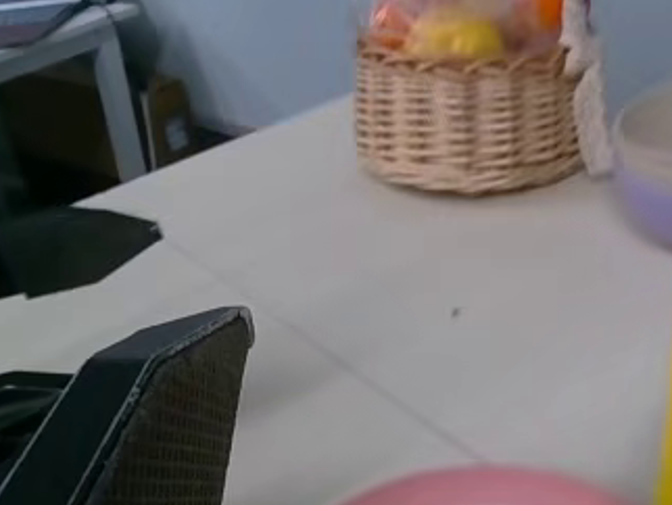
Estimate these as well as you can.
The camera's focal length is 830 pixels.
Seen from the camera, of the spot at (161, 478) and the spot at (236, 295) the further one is the spot at (236, 295).
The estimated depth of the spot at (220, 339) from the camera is nine centimetres.
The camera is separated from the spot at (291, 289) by fifty-seven centimetres.
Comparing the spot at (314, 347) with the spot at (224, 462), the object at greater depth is the spot at (314, 347).
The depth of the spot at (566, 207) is fifty-nine centimetres.
